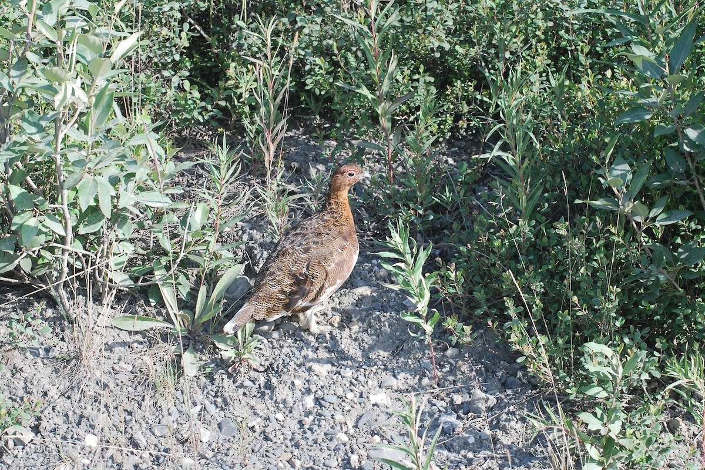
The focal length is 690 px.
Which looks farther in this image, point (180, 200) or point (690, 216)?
point (180, 200)

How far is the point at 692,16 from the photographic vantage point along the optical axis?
3.85 meters

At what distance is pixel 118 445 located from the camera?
379cm

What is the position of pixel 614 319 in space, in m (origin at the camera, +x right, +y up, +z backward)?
(1.47, -0.48, -3.87)

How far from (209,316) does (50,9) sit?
196 cm

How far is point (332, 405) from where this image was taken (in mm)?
4039

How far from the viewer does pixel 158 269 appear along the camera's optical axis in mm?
4387

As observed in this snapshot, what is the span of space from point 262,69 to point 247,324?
188 cm

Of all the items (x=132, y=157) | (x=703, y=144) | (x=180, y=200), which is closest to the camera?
(x=703, y=144)

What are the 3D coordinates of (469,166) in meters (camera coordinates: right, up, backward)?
(0.91, 0.53, -5.32)

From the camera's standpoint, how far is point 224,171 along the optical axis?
441 centimetres

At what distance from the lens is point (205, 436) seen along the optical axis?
386 cm

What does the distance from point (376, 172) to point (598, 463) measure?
281 cm

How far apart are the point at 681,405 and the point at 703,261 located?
78 cm

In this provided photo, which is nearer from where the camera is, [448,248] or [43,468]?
[43,468]

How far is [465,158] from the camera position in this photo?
5426 millimetres

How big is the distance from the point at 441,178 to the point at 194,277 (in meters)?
1.91

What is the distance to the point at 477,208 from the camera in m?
4.93

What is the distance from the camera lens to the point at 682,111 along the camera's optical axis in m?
3.55

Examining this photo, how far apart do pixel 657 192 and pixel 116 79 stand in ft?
12.1

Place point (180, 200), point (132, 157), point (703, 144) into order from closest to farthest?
point (703, 144), point (132, 157), point (180, 200)

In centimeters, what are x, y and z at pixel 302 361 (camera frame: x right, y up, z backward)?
(-31, -80, -431)

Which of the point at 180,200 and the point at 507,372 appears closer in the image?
the point at 507,372
